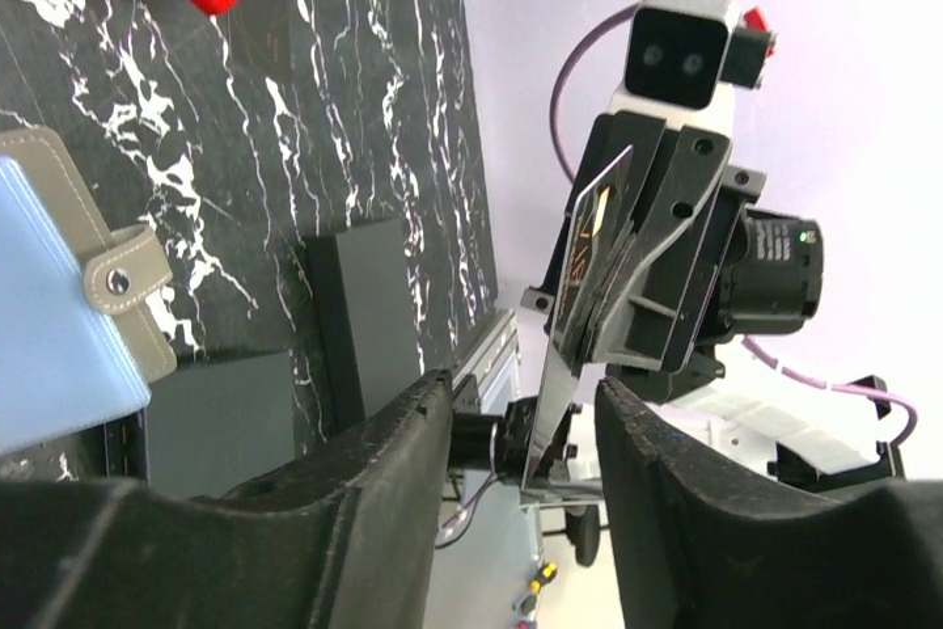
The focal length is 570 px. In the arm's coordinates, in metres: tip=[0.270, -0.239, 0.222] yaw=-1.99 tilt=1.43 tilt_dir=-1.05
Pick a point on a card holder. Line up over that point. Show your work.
Card holder: pixel (79, 353)
Where the gripper would land: (34, 376)
Error right in the image ~ 0.008 m
Error up in the image ~ 0.008 m
Image right, in the arm's axes = (cos(yaw), sin(yaw)) = (cos(-1.99), sin(-1.99)) = (-0.407, -0.913)
Image up, in the arm's axes = (-sin(yaw), cos(yaw)) = (0.913, -0.407)
Move = error right * image right + error up * image up = 0.008 * (-0.407, -0.913) + 0.008 * (0.913, -0.407) = (0.004, -0.011) m
Target = tip + move = (0.270, -0.239) + (0.004, -0.011) = (0.274, -0.250) m
Distance to move = sqrt(0.004**2 + (-0.011)**2) = 0.012 m
Lined up to begin with (within 0.02 m)? 0.012 < 0.02, so yes
